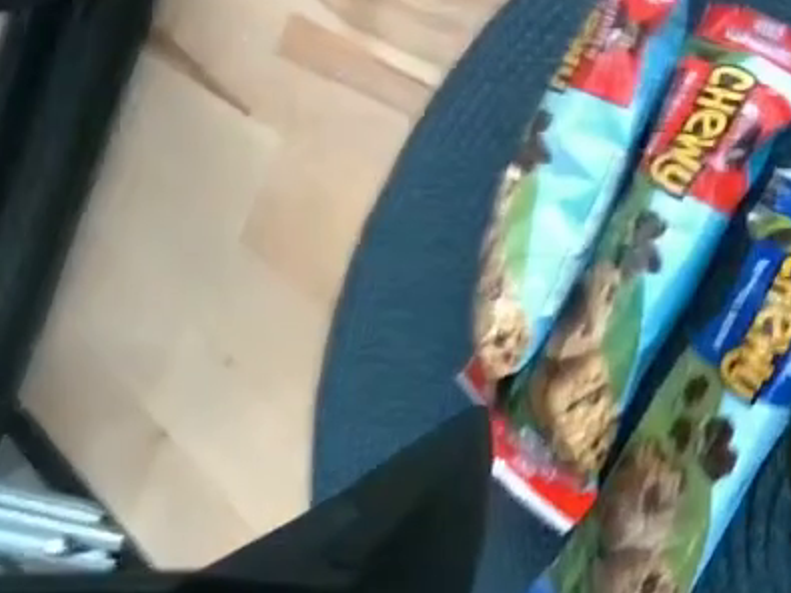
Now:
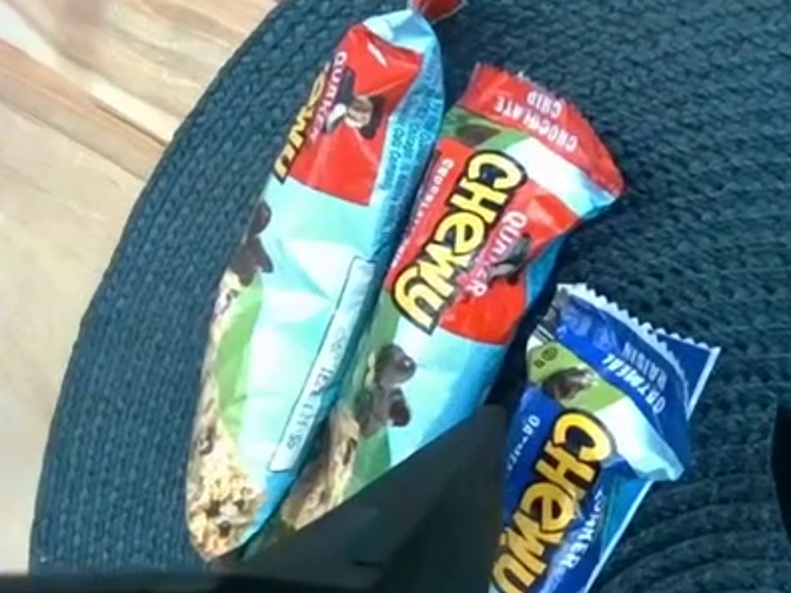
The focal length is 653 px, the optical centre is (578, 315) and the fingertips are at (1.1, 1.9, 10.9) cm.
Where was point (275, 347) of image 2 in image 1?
[551, 218]
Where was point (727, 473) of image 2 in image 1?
out of view
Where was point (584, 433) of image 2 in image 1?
out of view
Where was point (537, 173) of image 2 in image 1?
[766, 79]
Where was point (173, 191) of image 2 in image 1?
[442, 120]
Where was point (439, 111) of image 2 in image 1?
[681, 39]
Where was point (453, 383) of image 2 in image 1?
[693, 242]
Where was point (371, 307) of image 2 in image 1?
[625, 188]
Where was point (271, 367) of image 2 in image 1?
[547, 233]
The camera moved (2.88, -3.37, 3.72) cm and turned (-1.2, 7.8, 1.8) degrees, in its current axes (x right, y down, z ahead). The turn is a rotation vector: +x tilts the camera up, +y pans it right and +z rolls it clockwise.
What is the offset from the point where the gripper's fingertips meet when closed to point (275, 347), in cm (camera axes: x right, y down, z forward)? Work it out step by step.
Same point in image 1: (551, 218)
Lens distortion: small
Corrected for the turn = (551, 218) rotated by (1.2, -7.8, -1.8) degrees = (457, 205)
Parallax in x = 457 - 275 = 182 px
Pixels from centre = 457 - 578 = -121 px
Depth = (focal length * move right - pixels from centre * move ahead) / parallax = (653 * 2.88 - (-121) * 3.72) / 182 = (1880.64 - (-450.12)) / 182 = 2330.76 / 182 = 12.8 cm
Right of the camera = (x - centre x) * depth / focal length = (275 - 578) * 12.8 / 653 = -5.9 cm
Down from the camera = (y - centre y) * depth / focal length = (347 - 315) * 12.8 / 653 = 0.6 cm
Offset = (right, down, depth) - fingertips = (-5.9, 0.6, 12.8) - (1.1, 1.9, 10.9) = (-7.0, -1.3, 1.9) cm
Would the fingertips close on that exact spot? no
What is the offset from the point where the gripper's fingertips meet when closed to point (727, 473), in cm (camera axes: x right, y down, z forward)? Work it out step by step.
Same point in image 1: out of view, so can't triangulate
Depth by eye ~ 12.4 cm
Right of the camera = (x - centre x) * depth / focal length = (727 - 578) * 12.4 / 653 = 2.8 cm
Down from the camera = (y - centre y) * depth / focal length = (473 - 315) * 12.4 / 653 = 3.0 cm
Offset = (right, down, depth) - fingertips = (2.8, 3.0, 12.4) - (1.1, 1.9, 10.9) = (1.7, 1.1, 1.5) cm
Would the fingertips close on that exact spot? maybe
